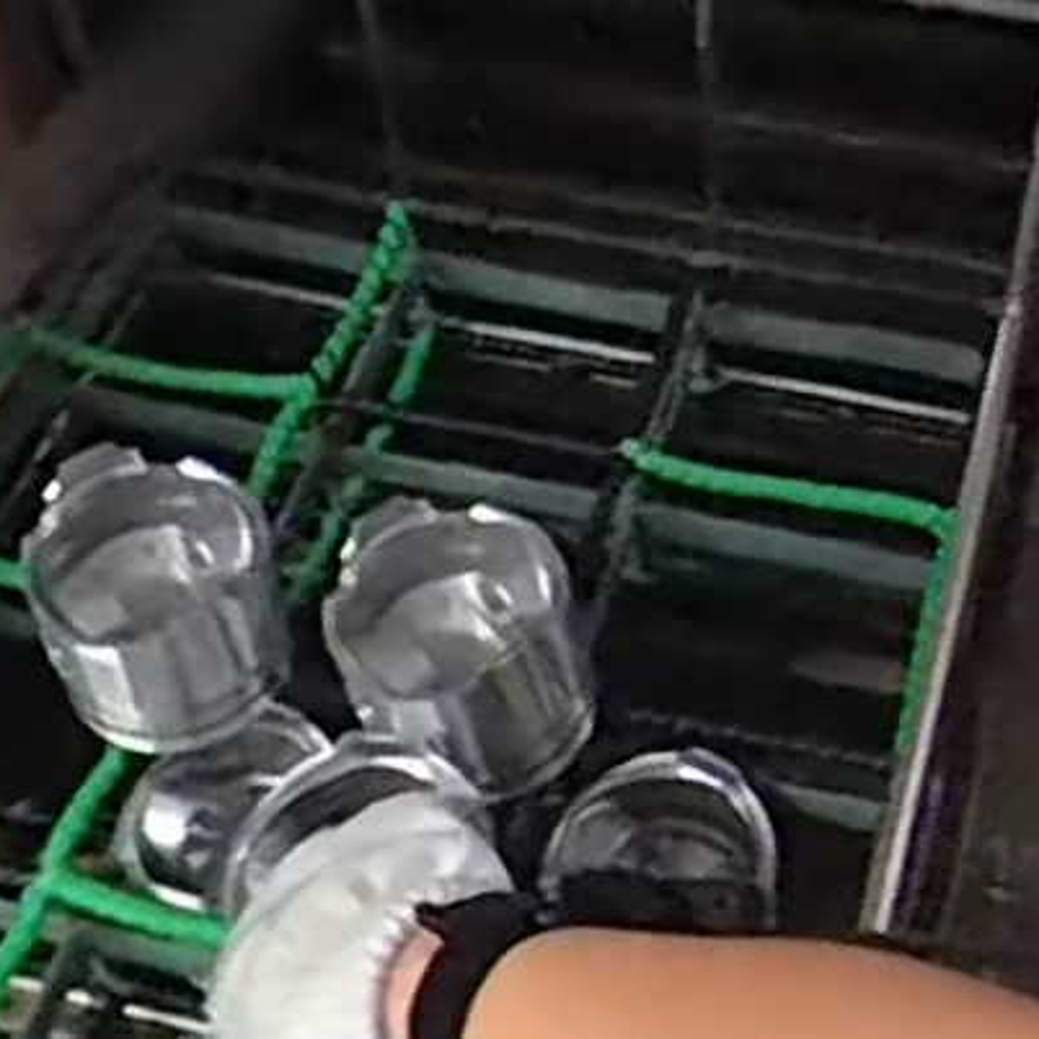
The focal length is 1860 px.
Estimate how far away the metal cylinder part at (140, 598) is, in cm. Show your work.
Endpoints: (136, 449), (136, 752)
Actual size ~ 12.2 cm
Apparent size = 752 - 449 = 303 px
Distance = focal length * actual size / apparent size = 1860 * 12.2 / 303 = 74.9 cm
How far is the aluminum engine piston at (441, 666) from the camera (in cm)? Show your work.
Endpoints: (490, 506), (492, 800)
Actual size ~ 11.6 cm
Apparent size = sqrt((492 - 490)**2 + (800 - 506)**2) = 294 px
Distance = focal length * actual size / apparent size = 1860 * 11.6 / 294 = 73.4 cm
